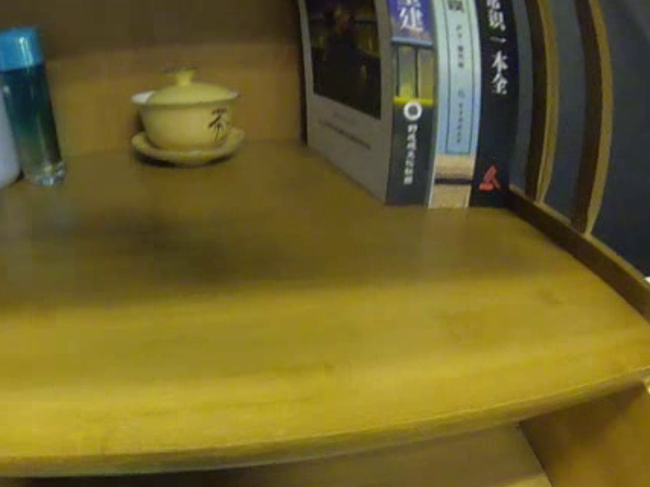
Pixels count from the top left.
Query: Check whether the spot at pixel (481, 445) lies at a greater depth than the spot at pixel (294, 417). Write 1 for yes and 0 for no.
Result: 1
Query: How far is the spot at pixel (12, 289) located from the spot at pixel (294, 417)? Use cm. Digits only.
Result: 17
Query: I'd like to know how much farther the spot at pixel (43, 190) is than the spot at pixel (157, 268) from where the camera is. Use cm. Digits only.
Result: 10
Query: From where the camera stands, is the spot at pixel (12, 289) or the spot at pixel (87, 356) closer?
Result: spot at pixel (87, 356)
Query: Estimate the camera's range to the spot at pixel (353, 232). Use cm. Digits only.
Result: 36
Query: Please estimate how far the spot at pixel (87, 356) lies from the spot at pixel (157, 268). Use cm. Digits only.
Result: 9
